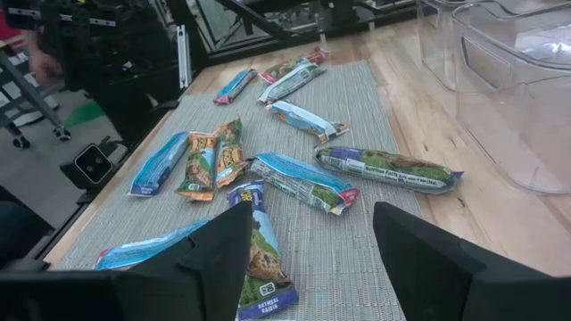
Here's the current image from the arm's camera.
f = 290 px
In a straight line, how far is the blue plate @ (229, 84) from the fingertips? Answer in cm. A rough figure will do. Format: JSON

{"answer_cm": null}

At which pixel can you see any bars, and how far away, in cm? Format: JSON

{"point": [303, 182], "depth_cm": 28}

